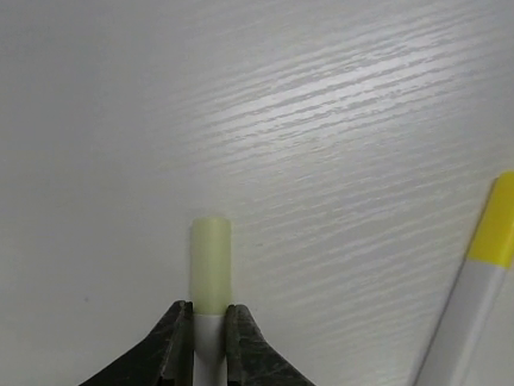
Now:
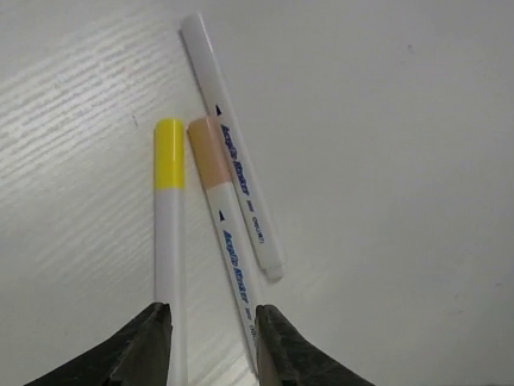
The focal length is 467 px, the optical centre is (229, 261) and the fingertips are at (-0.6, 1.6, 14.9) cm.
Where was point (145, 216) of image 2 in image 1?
[440, 284]
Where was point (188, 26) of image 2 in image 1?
out of view
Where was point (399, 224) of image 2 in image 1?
out of view
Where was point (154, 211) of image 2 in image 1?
[453, 282]
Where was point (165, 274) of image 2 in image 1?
[440, 368]
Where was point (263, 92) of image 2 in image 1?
out of view
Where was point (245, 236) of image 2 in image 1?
out of view
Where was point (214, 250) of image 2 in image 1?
[513, 358]
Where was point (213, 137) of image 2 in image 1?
out of view
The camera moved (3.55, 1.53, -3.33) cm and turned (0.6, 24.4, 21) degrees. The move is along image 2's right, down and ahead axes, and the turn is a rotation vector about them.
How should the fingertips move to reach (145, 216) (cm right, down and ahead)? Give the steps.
Same point in image 1: (440, 284)
Lens distortion: small
Without the rotation = (440, 284) rotated by (-0.6, -24.4, -21) degrees = (228, 251)
Disparity in x = 228 - 145 = 83 px
Pixels from centre = 228 - 229 = -1 px
Depth = (focal length * move right - pixels from centre * move ahead) / disparity = (467 * 3.55 - (-1) * (-3.33)) / 83 = (1657.85 - 3.33) / 83 = 1654.52 / 83 = 19.9 cm
Right of the camera = (x - centre x) * depth / focal length = (145 - 229) * 19.9 / 467 = -3.6 cm
Down from the camera = (y - centre y) * depth / focal length = (216 - 261) * 19.9 / 467 = -1.9 cm
From the fingertips = (right, down, depth) - fingertips = (-3.6, -1.9, 19.9) - (-0.6, 1.6, 14.9) = (-3.0, -3.5, 5.0) cm
If I closed now, would that point be between the fingertips? no
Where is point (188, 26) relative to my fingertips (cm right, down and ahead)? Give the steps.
Same point in image 1: out of view, so can't triangulate
Depth ~ 20.6 cm
Right of the camera = (x - centre x) * depth / focal length = (188 - 229) * 20.6 / 467 = -1.8 cm
Down from the camera = (y - centre y) * depth / focal length = (26 - 261) * 20.6 / 467 = -10.4 cm
From the fingertips = (right, down, depth) - fingertips = (-1.8, -10.4, 20.6) - (-0.6, 1.6, 14.9) = (-1.2, -12.0, 5.7) cm
If I closed now, would that point be between the fingertips? no
